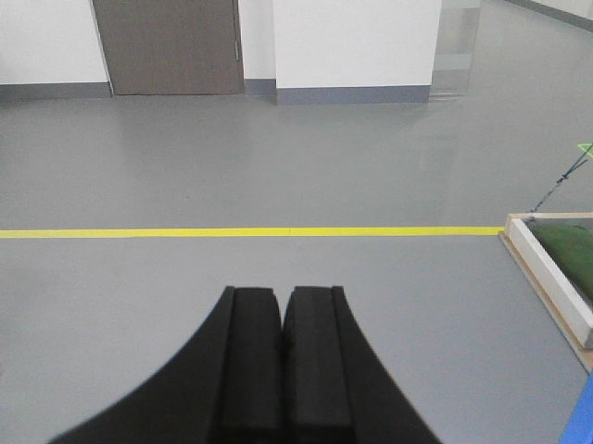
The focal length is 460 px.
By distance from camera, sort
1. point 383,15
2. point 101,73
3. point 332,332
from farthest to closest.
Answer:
point 101,73, point 383,15, point 332,332

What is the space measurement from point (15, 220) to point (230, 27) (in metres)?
1.779

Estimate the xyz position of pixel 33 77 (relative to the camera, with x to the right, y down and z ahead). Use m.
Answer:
(-1.716, -0.857, 3.177)

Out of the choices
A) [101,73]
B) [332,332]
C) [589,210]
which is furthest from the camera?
[101,73]

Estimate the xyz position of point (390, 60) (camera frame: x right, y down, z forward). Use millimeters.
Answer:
(641, -852, 2773)

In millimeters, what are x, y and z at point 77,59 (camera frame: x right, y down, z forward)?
(-1384, -955, 3103)

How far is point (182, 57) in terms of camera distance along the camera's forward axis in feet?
10.099

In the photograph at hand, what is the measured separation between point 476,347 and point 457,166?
1084mm

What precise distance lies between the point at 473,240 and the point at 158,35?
2373 mm

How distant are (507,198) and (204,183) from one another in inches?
50.43

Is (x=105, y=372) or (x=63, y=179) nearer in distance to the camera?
(x=105, y=372)

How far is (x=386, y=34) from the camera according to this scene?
8.866 feet

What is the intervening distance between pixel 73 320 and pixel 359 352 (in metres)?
1.447

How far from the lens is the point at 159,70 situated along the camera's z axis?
3133mm

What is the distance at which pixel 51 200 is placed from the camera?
200.3 cm

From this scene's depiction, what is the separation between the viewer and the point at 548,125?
8.117 feet

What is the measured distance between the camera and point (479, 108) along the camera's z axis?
107.38 inches

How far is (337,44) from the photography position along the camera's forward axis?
274.2 centimetres

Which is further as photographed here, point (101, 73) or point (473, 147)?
point (101, 73)

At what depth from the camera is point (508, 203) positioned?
5.971ft

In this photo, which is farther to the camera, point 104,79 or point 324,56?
point 104,79

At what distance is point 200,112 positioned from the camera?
287.8cm

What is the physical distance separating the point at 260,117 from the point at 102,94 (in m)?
1.236
